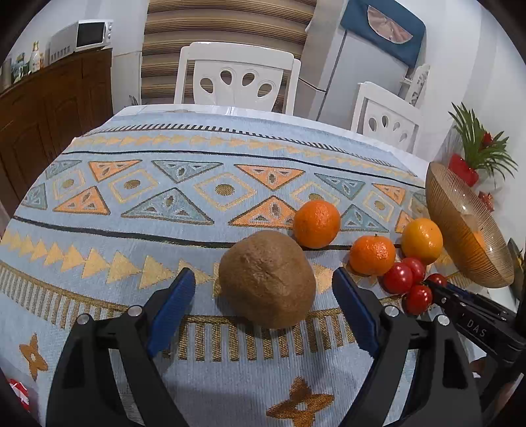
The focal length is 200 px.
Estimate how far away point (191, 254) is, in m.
0.147
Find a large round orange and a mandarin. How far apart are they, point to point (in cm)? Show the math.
Large round orange: pixel (316, 221), depth: about 15.6 cm
Mandarin: pixel (371, 255), depth: about 14.5 cm
Gap in the image plane: about 5.3 cm
Depth gap = 15.6 - 14.5 = 1.1 cm
Straight-line distance = sqrt(gap in the image plane^2 + depth gap^2) = sqrt(5.3^2 + 1.1^2) = 5.4 cm
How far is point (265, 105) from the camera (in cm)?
56.3
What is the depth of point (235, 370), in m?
0.097
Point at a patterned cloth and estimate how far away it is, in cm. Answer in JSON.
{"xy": [145, 197], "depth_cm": 17.2}
